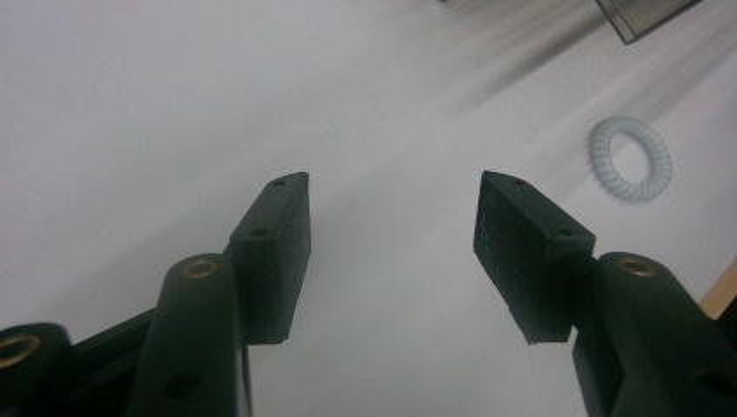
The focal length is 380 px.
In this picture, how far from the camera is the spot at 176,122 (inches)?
7 inches
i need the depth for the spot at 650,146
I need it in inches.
9 inches
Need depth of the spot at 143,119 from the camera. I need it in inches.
7 inches
